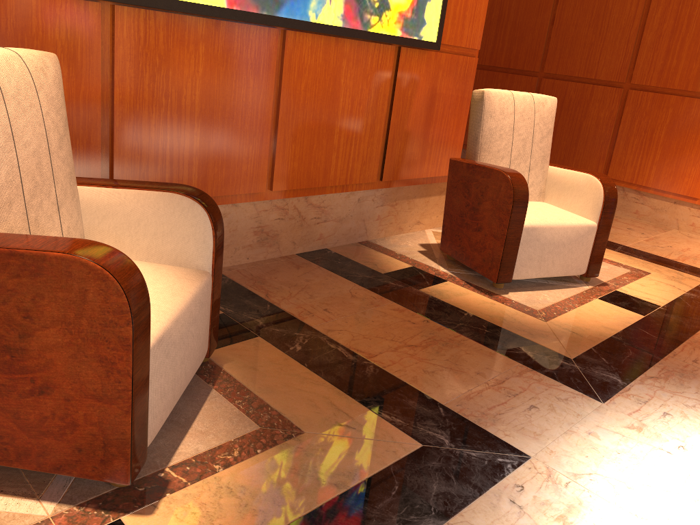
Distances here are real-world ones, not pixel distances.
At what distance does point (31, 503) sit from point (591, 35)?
530 centimetres

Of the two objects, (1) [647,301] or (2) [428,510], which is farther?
(1) [647,301]

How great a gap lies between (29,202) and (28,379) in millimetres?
477

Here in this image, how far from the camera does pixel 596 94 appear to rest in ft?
17.2

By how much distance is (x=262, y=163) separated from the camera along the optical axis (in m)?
2.86

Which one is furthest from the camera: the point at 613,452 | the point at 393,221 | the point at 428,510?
the point at 393,221

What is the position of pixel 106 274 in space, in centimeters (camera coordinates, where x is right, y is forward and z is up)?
(-51, 126, -8)

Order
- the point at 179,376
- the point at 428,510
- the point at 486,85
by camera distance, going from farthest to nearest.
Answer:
the point at 486,85 > the point at 179,376 > the point at 428,510

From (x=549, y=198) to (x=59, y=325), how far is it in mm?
2895

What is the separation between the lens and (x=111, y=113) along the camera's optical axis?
2.31m

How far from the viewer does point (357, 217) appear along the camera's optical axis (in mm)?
3510

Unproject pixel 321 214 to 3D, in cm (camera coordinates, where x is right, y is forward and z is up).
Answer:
(-15, 329, 13)

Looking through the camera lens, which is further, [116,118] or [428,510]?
[116,118]

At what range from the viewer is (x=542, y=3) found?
549 cm

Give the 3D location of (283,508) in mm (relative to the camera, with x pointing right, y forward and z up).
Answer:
(-161, 1464, -653)

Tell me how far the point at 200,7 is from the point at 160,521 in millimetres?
1815

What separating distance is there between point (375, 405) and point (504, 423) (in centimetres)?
41

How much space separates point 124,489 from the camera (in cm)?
146

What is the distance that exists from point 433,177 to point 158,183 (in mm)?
2285

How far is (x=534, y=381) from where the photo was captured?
7.29 ft

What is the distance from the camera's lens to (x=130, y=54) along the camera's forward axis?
2272mm

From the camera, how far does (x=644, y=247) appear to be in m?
4.30

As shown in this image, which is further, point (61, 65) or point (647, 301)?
point (647, 301)
